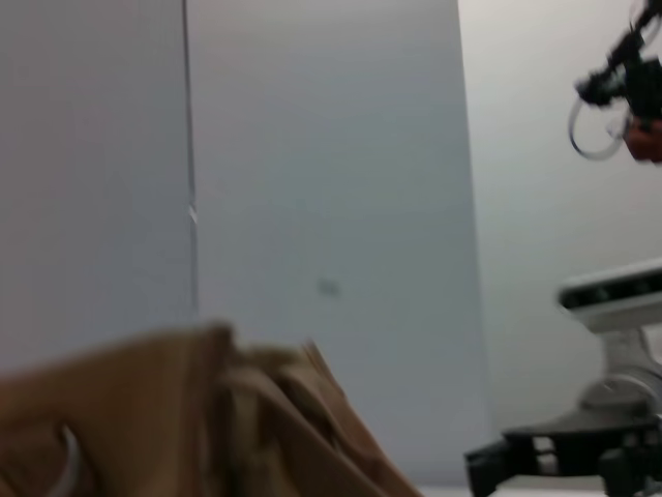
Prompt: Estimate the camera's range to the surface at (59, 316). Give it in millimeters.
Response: 682

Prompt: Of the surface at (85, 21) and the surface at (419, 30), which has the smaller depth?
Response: surface at (85, 21)

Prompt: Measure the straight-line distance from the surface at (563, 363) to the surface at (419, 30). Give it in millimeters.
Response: 1836

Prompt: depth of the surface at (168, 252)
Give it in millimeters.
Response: 885

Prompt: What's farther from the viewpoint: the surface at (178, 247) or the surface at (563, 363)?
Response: surface at (563, 363)

